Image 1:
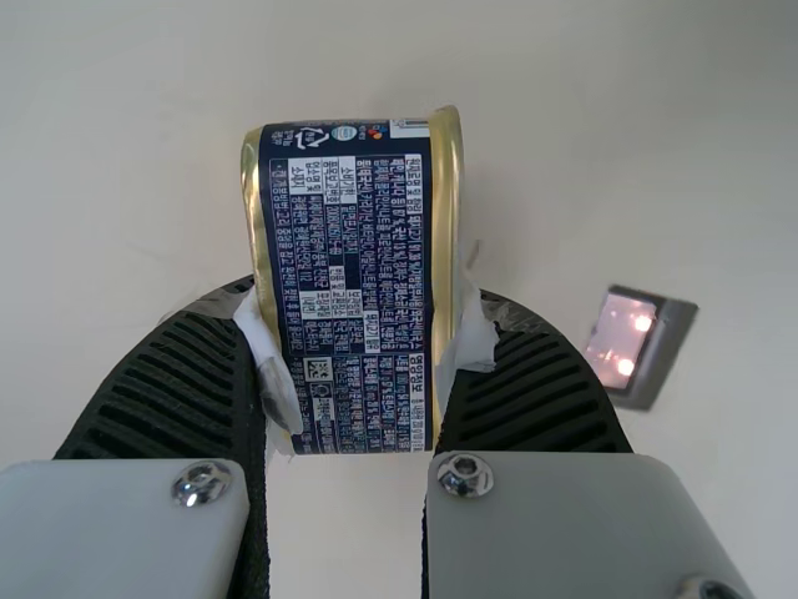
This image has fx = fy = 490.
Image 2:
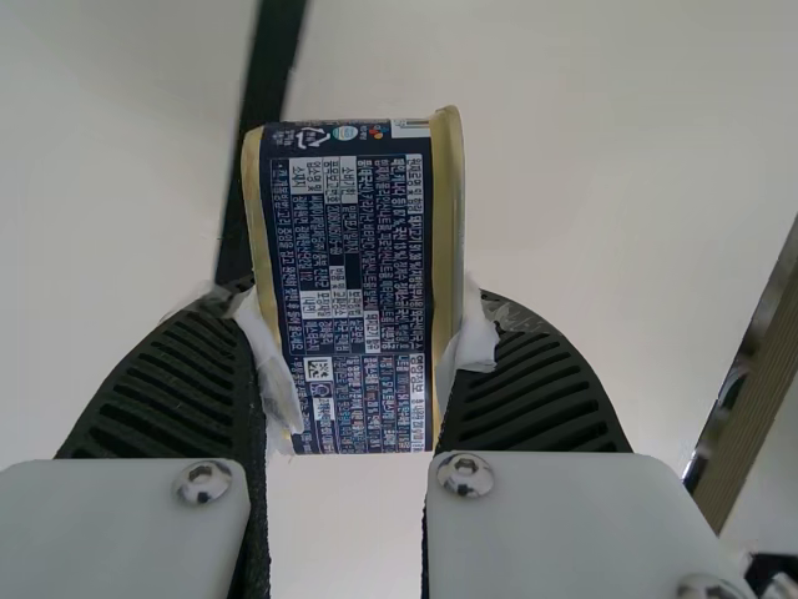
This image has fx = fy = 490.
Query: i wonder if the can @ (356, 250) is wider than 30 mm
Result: yes
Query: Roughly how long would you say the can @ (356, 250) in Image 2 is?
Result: about 78 mm
